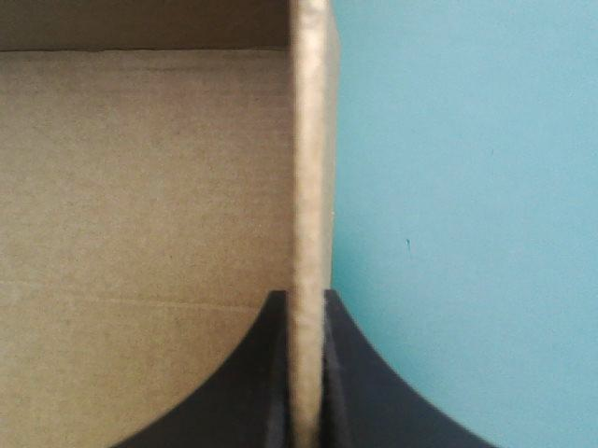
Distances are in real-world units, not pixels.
Operator: Please compute the straight-line distance between the spot at (496, 253) and the spot at (526, 339). Roughly is fine.
Robot: 56 millimeters.
Operator: is the spot at (408, 31) more distant from the lens than the spot at (526, 339)
Robot: Yes.
Operator: quick q: the spot at (593, 79) under 700 millimeters from the cam?
Robot: Yes.
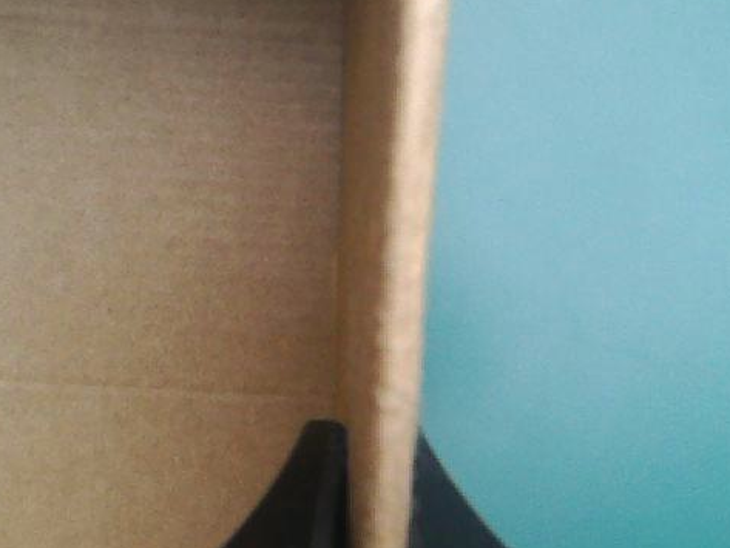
Operator: Please compute the straight-line distance between the spot at (215, 346) and the spot at (490, 412). Roughly is fine.
Robot: 81 millimeters.
Operator: is the spot at (490, 412) more distant from the lens than the spot at (221, 173)
Robot: Yes.
Operator: quick q: the spot at (712, 423) under 520 millimeters from the cam?
Robot: Yes.
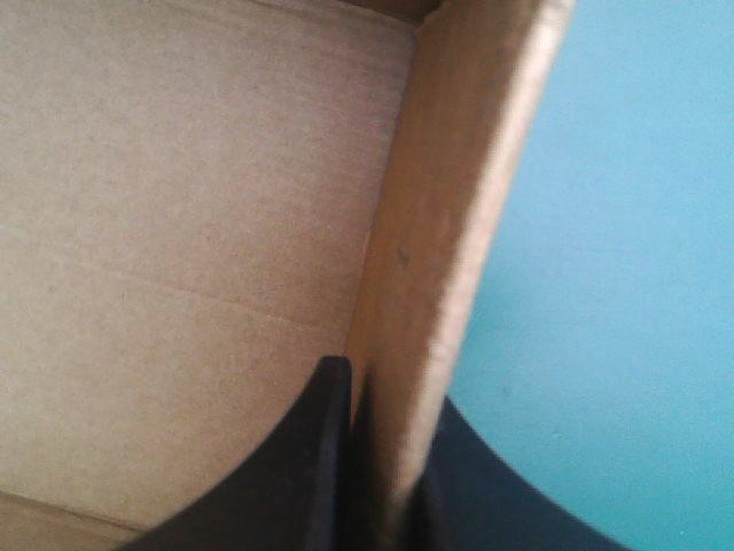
Operator: Please compute the straight-line distance between the spot at (239, 534) and the spot at (617, 148). Roughly is fine.
Robot: 153 millimeters.
Operator: is the spot at (268, 57) more distant from the lens than the spot at (239, 534)
Robot: Yes.
Operator: quick q: the spot at (259, 82) under 370 millimeters from the cam?
Robot: Yes.
